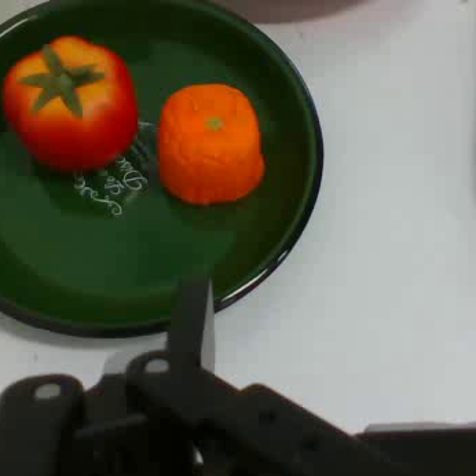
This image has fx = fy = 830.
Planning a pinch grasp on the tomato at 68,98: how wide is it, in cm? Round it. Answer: That'd be about 7 centimeters.
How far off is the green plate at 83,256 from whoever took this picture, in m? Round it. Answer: Somewhere near 0.46 meters.
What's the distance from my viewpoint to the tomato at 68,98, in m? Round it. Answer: The tomato at 68,98 sits about 0.44 meters away.
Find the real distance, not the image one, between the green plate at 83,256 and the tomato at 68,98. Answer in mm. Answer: Somewhere around 88 millimeters.
